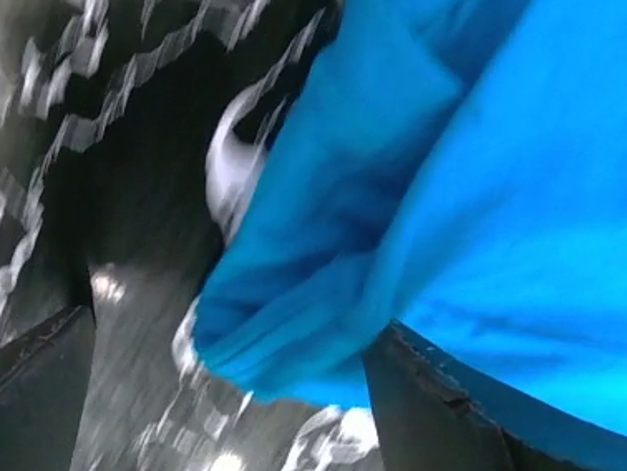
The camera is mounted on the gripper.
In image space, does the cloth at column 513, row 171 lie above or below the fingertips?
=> above
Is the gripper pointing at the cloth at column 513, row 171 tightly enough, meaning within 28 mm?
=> no
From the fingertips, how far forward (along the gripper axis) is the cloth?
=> ~17 mm
